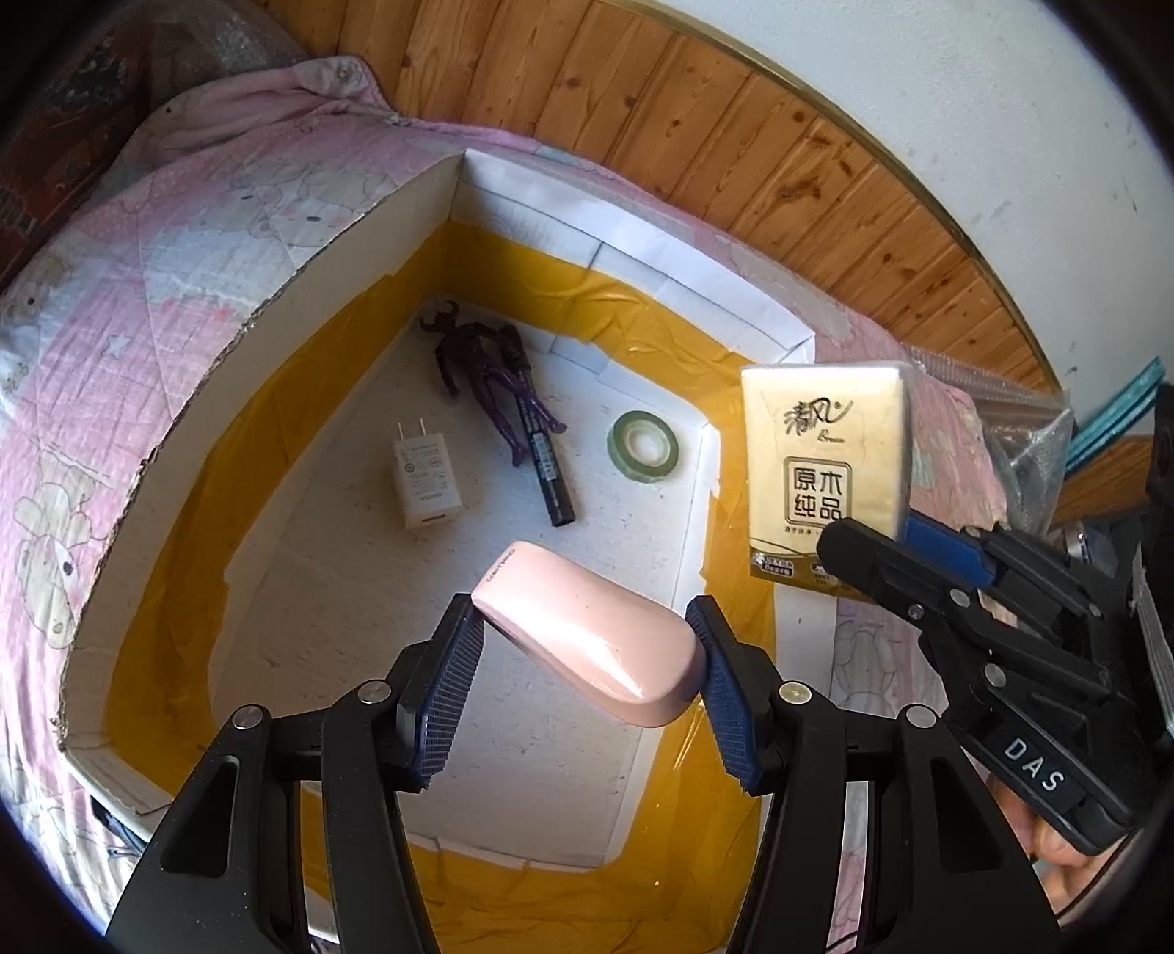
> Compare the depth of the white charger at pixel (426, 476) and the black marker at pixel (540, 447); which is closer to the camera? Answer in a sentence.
The white charger at pixel (426, 476) and the black marker at pixel (540, 447) differ in depth, and the closer of them is the white charger.
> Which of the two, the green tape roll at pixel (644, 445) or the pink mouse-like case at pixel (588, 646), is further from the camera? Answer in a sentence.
Of the green tape roll at pixel (644, 445) and the pink mouse-like case at pixel (588, 646), the one farther from the camera is the green tape roll.
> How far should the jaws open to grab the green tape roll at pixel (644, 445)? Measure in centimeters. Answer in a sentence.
The green tape roll at pixel (644, 445) is approximately 4.8 centimeters in width.
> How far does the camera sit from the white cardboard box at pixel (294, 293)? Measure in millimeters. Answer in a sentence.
The estimated depth of the white cardboard box at pixel (294, 293) from the camera is 119 millimeters.
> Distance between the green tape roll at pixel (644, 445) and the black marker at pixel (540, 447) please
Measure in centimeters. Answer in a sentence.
The real-world distance between the green tape roll at pixel (644, 445) and the black marker at pixel (540, 447) is approximately 7.4 centimeters.
